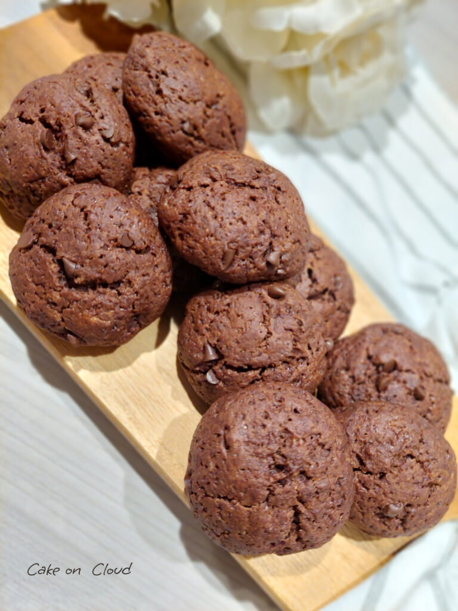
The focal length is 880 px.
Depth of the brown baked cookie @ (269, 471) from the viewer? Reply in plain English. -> 0.277 m or so.
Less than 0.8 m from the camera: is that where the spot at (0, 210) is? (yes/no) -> Yes.
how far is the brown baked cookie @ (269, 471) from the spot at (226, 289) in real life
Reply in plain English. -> Around 0.065 m, point to point.
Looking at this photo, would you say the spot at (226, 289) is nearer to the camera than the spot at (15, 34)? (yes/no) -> Yes.
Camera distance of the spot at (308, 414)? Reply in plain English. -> Maybe 0.283 m.
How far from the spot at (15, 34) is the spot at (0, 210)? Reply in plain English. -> Close to 0.083 m.
